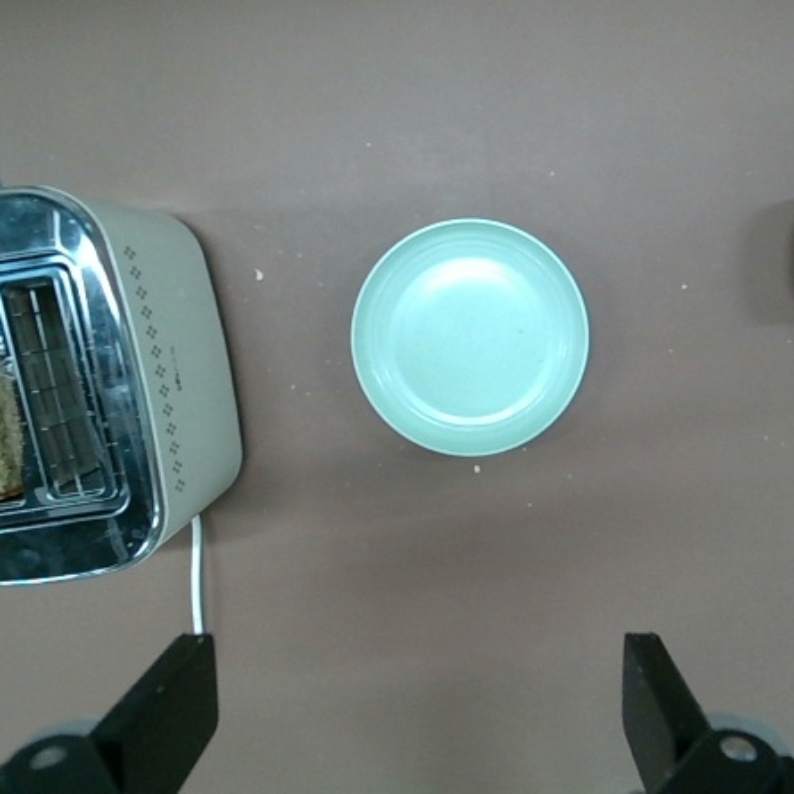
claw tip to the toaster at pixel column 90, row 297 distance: 14 in
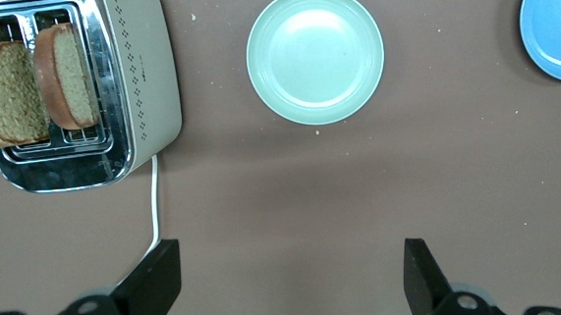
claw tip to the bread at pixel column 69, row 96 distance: 12 in
